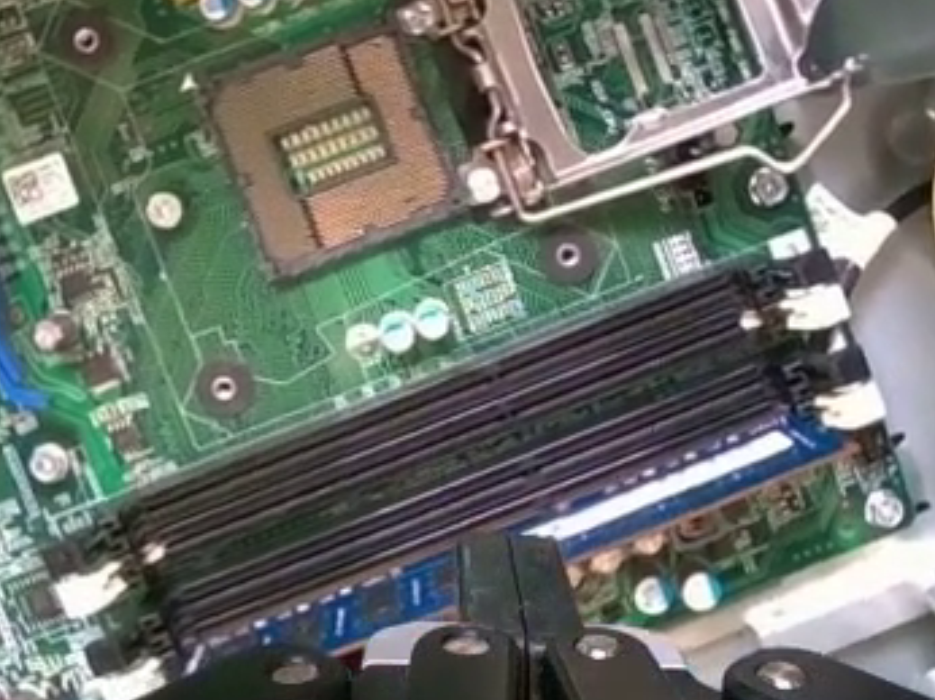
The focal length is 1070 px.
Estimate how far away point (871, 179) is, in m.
0.229
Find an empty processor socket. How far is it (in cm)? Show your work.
Location: (339, 139)
Edge pixels: (296, 55), (371, 247)
Size in pixels = sqrt((371 - 296)^2 + (247 - 55)^2) = 206 px
True size: about 4.1 cm
Depth = focal length * true size / size in pixels = 1070 * 4.1 / 206 = 21.3 cm
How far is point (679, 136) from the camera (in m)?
0.198
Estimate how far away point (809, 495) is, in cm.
22.4
